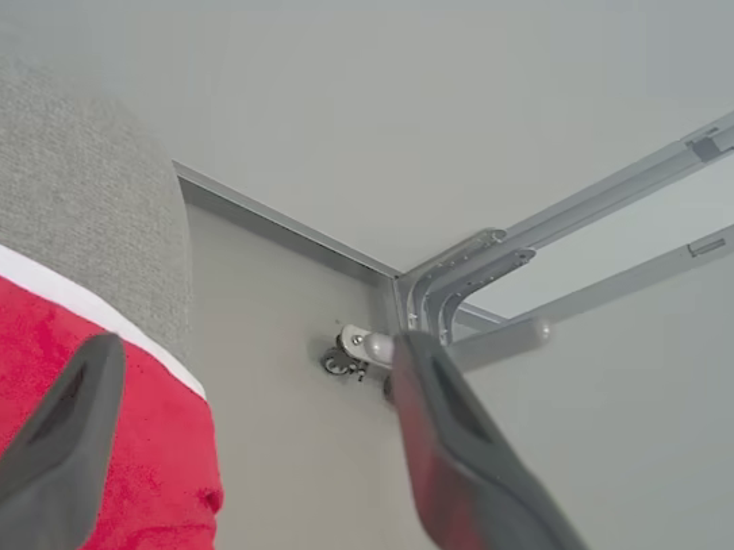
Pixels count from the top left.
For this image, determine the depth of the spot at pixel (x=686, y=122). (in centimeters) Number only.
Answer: 74.6
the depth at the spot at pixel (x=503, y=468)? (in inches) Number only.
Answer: 3.1
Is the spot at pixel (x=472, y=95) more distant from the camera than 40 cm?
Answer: Yes
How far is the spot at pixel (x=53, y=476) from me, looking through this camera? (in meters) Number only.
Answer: 0.072
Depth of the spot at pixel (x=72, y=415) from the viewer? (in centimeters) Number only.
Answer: 8.3
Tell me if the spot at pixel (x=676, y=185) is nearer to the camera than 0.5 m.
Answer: No
